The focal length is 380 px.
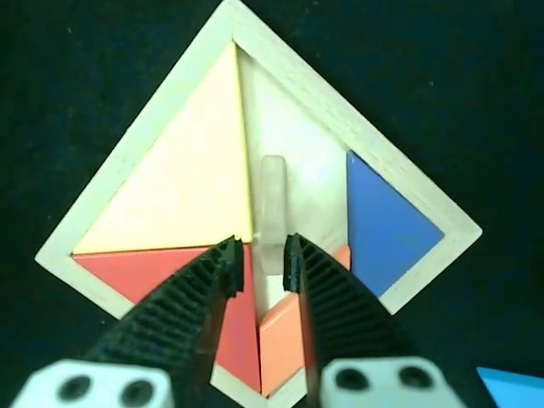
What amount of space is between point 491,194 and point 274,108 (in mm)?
89

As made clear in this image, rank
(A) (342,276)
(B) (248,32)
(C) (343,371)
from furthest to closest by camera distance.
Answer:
(B) (248,32), (A) (342,276), (C) (343,371)

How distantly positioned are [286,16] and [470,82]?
0.07 metres

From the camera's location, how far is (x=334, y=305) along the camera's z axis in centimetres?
9.8

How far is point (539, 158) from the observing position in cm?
14.5

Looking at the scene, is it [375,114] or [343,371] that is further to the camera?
[375,114]

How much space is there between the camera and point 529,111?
0.459 feet

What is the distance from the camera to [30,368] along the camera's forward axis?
0.17 meters

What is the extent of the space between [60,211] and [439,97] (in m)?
0.15

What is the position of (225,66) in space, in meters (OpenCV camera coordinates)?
(-0.014, -0.045, 0.134)

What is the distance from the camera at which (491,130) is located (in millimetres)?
142

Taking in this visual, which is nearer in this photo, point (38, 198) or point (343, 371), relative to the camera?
point (343, 371)

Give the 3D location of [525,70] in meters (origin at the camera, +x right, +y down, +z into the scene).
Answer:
(0.091, -0.045, 0.136)

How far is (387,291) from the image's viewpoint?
158mm

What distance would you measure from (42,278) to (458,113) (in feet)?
0.58

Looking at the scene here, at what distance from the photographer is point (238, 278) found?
0.12 m

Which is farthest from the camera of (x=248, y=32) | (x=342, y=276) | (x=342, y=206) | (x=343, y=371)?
(x=342, y=206)

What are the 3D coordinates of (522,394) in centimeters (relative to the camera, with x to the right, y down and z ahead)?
(11.1, 8.5, 16.6)

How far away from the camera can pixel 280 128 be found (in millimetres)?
144

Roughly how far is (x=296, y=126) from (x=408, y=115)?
0.134ft

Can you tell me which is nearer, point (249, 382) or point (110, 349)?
point (110, 349)

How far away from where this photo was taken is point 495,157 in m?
0.14

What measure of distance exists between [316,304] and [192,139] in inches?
2.97
